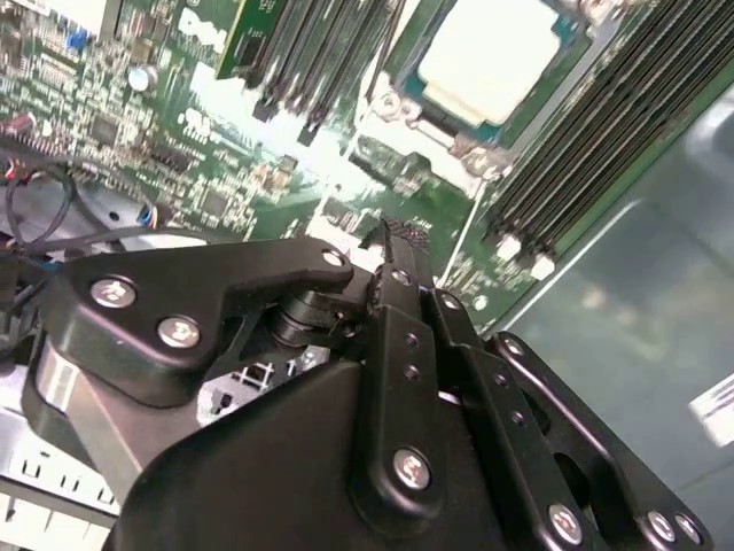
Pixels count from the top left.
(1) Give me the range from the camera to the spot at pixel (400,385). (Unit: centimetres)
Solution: 7.7 cm.
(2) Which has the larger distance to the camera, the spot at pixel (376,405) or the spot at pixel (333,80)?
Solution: The spot at pixel (333,80).
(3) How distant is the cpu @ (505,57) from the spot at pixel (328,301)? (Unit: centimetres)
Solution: 12.6 cm.
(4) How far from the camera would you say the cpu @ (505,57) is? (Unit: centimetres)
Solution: 17.5 cm.
